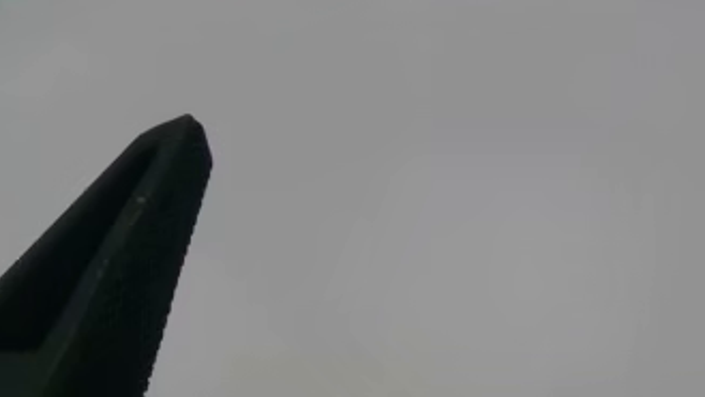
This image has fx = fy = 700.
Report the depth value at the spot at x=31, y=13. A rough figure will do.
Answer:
Around 42 centimeters.
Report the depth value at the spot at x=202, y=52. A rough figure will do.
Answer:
Around 39 centimeters.
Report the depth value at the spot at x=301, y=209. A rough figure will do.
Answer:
Around 30 centimeters.
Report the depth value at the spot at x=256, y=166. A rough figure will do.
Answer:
Around 32 centimeters.
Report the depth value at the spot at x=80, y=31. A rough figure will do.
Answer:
Around 41 centimeters.
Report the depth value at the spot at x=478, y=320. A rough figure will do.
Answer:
Around 26 centimeters.
